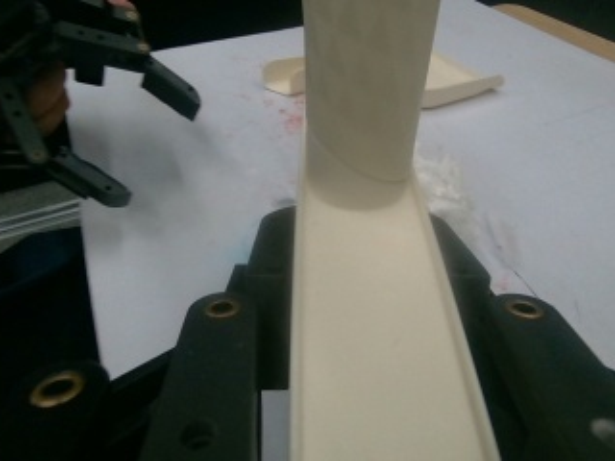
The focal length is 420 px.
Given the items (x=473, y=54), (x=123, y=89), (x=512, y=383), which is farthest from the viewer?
(x=473, y=54)

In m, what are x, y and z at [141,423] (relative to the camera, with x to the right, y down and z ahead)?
(-0.025, 0.029, 0.064)

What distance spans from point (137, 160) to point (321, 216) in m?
0.25

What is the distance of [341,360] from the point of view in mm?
70

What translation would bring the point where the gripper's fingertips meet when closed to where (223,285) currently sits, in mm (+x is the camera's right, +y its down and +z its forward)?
(-55, 22, 109)

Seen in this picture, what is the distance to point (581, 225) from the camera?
0.25m

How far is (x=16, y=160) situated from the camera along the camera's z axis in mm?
211

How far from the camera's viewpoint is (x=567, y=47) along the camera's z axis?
0.43m

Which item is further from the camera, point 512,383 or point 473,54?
point 473,54

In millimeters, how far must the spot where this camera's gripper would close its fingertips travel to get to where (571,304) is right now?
159

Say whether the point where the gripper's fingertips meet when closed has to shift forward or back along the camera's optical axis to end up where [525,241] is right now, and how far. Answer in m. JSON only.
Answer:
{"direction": "forward", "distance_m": 0.127}

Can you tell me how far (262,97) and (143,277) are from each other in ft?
0.66

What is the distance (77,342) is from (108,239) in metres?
0.07

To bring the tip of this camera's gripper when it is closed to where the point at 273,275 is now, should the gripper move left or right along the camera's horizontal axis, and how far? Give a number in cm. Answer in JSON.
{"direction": "left", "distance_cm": 1.8}

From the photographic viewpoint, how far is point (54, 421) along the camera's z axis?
5.4 centimetres

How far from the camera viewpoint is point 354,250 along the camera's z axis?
8.5 cm

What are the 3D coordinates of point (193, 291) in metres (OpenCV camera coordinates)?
(-0.059, 0.032, 0.219)

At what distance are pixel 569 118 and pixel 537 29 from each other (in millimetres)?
196

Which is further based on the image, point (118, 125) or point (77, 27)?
point (118, 125)

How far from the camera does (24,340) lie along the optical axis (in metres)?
0.25

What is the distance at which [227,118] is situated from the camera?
1.105 feet

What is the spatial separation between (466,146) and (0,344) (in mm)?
327

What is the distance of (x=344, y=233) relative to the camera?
0.09 metres

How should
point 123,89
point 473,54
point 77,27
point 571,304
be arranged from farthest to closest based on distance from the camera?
point 473,54 > point 123,89 > point 77,27 > point 571,304

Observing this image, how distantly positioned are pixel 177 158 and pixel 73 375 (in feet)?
0.84

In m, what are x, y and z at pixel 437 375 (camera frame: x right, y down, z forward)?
(0.021, 0.023, 0.067)

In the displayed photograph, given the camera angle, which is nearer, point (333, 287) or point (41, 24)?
point (333, 287)
